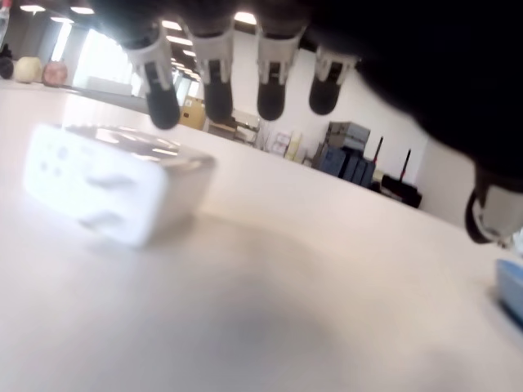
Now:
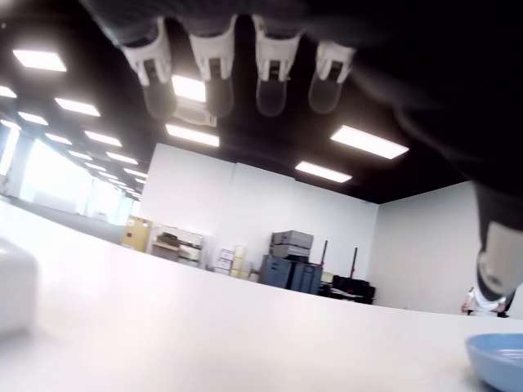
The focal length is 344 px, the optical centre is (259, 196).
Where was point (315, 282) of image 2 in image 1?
[366, 179]
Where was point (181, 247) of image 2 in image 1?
[238, 128]
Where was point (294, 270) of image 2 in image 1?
[347, 163]
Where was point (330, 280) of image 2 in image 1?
[380, 179]
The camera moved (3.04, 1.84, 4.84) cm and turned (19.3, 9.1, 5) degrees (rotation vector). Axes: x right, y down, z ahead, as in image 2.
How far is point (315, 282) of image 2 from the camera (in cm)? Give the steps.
Same point in image 1: (366, 179)
Lens distortion: small
With the camera's turn undone = (366, 179) rotated by (-19.3, -9.1, -5) degrees = (314, 289)
Disparity in y = 289 − 282 = 7 px, too small to triangulate
Depth ≈ 490.2 cm
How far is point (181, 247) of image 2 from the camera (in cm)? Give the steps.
Same point in image 1: (238, 128)
Lens distortion: small
With the camera's turn undone = (238, 128) rotated by (-19.3, -9.1, -5) degrees = (181, 250)
Disparity in y = 250 − 247 = 3 px, too small to triangulate
Depth ≈ 599.6 cm
